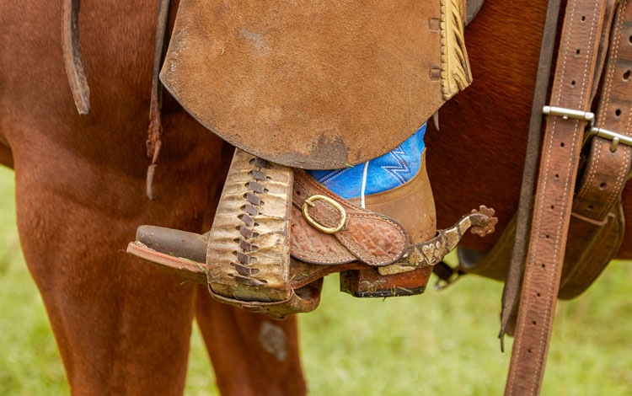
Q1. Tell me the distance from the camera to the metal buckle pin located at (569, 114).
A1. Roughly 42 in.

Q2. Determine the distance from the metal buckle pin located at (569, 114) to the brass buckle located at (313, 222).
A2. Approximately 12 in.

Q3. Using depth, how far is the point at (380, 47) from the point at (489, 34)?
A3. approx 7 in

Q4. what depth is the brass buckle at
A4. Its depth is about 40 in.

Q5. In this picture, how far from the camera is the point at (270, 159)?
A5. 39 in.

